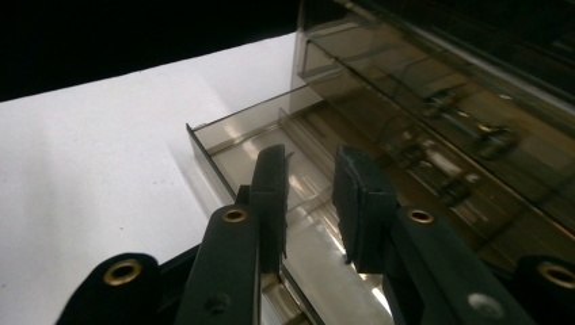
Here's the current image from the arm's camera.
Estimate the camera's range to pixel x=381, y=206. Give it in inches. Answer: 3.0 in, roughly.
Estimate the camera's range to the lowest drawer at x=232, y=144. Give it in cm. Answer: 20.8 cm, roughly.
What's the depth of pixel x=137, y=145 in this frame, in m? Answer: Depth: 0.204 m.
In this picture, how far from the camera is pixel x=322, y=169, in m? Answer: Depth: 0.199 m.
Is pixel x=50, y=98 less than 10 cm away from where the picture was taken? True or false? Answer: false
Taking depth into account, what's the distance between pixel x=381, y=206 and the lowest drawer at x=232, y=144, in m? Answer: Close to 0.148 m.
